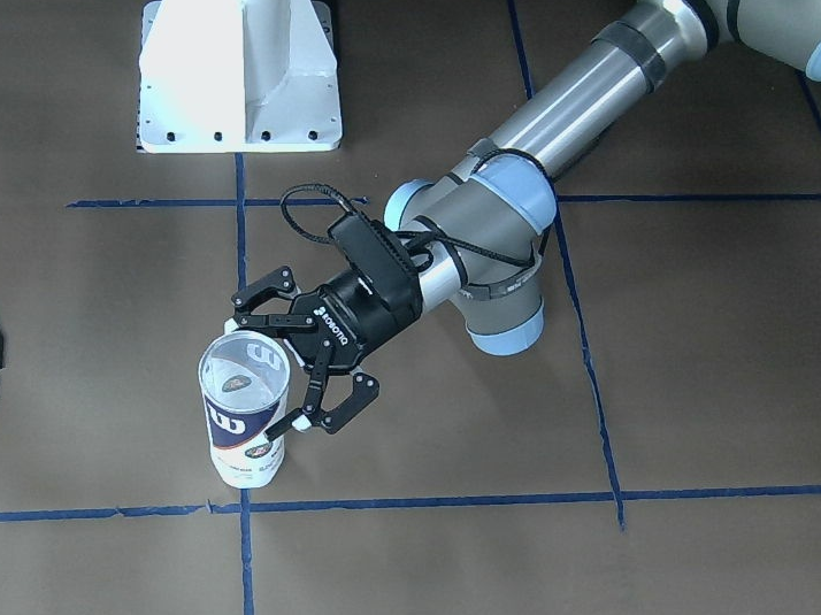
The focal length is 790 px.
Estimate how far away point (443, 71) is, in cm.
111.3
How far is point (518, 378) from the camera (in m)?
0.914
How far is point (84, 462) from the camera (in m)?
0.844
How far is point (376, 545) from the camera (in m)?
0.823
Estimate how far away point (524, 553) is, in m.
0.830
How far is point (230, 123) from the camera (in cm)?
101.7
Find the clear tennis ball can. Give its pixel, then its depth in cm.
(245, 375), 74.7 cm
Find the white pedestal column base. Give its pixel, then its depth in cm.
(220, 72), 99.8 cm
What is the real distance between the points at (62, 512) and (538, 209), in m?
0.548
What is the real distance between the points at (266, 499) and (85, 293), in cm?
32.9
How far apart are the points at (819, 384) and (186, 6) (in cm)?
86.9
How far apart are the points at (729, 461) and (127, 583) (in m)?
0.668
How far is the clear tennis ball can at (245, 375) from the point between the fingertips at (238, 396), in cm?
6.0
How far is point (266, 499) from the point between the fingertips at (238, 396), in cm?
18.3
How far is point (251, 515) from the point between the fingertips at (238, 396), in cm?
18.7
